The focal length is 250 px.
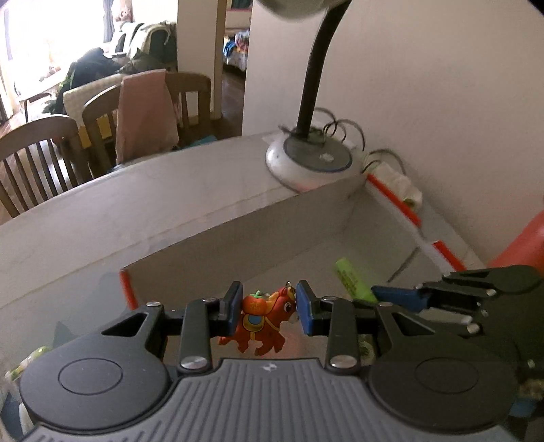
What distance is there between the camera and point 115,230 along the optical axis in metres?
0.308

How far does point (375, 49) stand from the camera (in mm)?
431

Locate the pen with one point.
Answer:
[352, 280]

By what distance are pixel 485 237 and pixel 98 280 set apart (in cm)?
65.5

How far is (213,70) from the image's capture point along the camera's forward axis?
5.505 feet

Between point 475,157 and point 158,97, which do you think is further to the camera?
point 158,97

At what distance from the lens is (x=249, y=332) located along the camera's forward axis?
5.06 inches

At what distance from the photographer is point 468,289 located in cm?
13.9

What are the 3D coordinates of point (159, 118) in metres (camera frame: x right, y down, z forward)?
(-0.373, -0.343, 0.740)

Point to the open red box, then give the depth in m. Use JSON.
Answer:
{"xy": [127, 289], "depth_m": 0.155}

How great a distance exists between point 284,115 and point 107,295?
2.400 ft

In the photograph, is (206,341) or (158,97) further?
(158,97)

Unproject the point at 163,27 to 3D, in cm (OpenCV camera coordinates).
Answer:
(-71.4, -129.6, 121.4)

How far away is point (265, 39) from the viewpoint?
2.283 feet

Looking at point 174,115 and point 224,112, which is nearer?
point 174,115

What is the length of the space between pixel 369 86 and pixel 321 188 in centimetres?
40.6

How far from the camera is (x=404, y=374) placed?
0.163ft

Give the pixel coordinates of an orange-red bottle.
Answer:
[524, 245]

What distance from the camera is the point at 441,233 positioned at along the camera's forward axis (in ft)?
1.245

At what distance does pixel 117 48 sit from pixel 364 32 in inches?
117.94

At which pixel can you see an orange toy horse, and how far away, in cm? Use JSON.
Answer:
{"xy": [262, 318], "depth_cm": 12.9}
